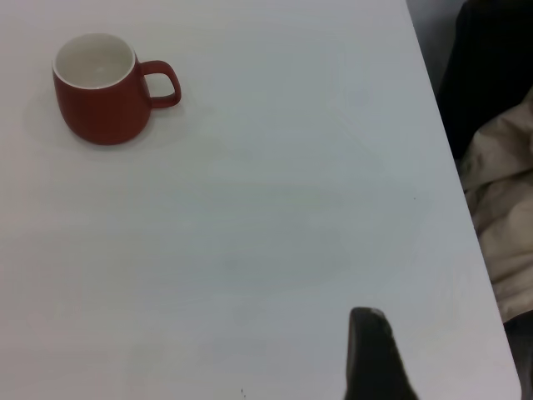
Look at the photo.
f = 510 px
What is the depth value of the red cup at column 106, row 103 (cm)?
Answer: 48.7 centimetres, roughly.
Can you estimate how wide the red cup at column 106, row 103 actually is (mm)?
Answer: Roughly 96 millimetres.
